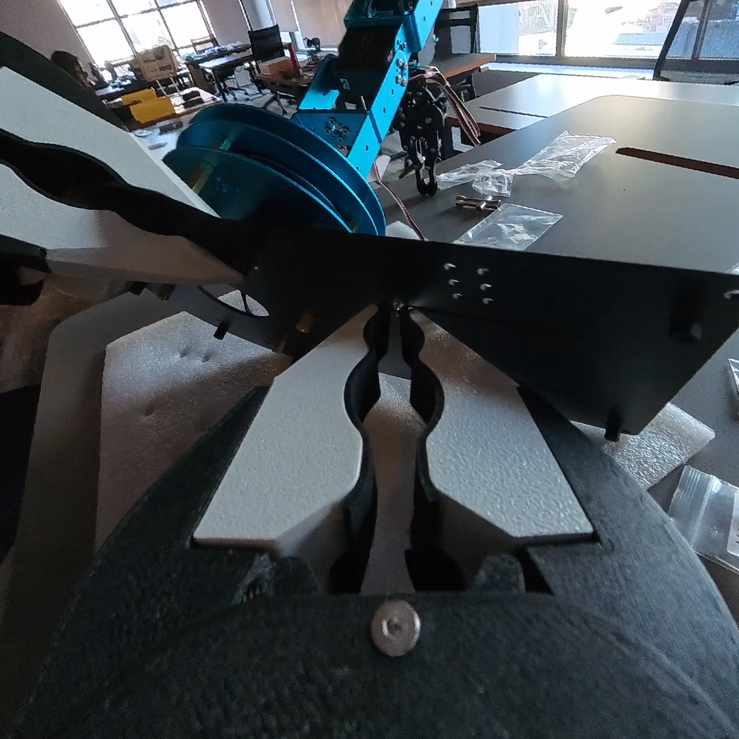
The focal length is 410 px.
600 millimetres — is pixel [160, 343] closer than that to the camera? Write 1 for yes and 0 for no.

1

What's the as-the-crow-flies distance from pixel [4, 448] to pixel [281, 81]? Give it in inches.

142.7 inches

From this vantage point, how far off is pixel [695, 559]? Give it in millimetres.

59 millimetres

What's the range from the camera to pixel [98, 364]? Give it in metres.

0.346 metres

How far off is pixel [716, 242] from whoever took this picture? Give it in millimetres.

274 millimetres

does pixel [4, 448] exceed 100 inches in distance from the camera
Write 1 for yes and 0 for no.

0

